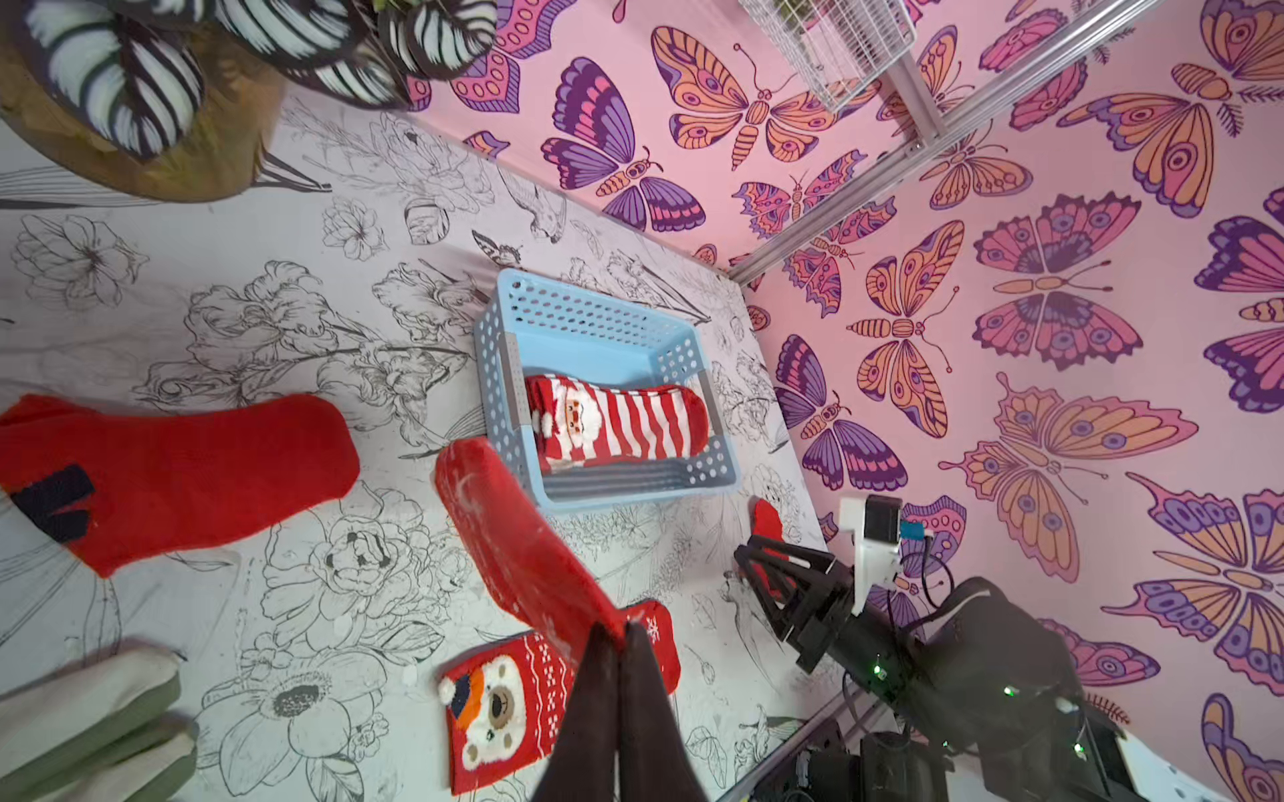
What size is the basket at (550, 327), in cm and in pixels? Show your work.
Actual size ≈ 21.7 cm
Edges: (591, 292), (619, 502)
Size in the image = √((619 - 591)² + (502 - 292)²) = 212 px
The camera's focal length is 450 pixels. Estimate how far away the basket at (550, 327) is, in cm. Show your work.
Depth = focal length · actual size / size in the image = 450 · 21.7 / 212 = 46.1 cm
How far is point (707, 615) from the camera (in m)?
0.521
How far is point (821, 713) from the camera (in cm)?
58.7
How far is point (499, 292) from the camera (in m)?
0.391
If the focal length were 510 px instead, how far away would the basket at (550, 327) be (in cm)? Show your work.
Depth = focal length · actual size / size in the image = 510 · 21.7 / 212 = 52.2 cm
